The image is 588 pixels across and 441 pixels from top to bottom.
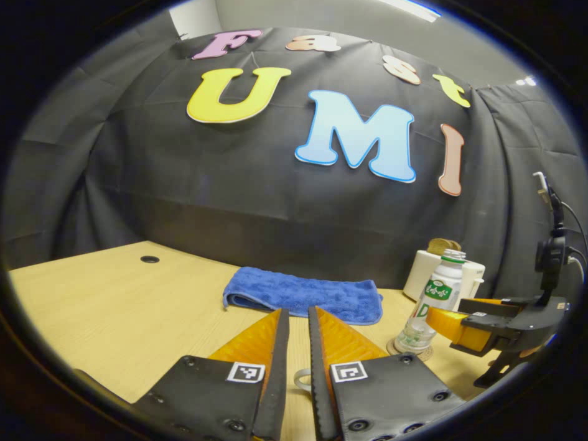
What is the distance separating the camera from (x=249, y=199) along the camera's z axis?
1.867ft

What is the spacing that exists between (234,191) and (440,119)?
2.826 ft

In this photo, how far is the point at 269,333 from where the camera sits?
9.9cm

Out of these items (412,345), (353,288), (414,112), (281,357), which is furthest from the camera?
(414,112)

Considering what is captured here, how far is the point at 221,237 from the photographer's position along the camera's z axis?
1.907ft

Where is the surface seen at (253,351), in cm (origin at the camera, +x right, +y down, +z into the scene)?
(-2.1, 7.4, 7.8)

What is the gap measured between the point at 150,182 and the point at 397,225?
826mm

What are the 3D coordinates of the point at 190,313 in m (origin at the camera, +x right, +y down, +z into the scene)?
(-0.183, 0.183, 0.284)

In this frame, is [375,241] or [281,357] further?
[375,241]

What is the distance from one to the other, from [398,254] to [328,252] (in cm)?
23.4

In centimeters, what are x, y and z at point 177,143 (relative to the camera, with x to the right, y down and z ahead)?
(-38.4, -28.9, 53.4)

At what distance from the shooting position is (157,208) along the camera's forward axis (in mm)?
564

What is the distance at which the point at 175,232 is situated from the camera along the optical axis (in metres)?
0.58

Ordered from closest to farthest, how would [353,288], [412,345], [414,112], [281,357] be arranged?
[281,357] < [412,345] < [353,288] < [414,112]

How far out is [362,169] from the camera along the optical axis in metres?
0.56

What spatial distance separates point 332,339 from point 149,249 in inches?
26.65

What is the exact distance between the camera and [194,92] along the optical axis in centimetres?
50.8

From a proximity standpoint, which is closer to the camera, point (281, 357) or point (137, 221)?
point (281, 357)

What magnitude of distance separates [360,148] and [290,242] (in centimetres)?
38.5

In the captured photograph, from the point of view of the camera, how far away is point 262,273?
0.51m

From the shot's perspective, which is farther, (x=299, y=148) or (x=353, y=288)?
(x=299, y=148)

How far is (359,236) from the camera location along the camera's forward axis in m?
0.57

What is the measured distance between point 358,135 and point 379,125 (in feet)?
0.32
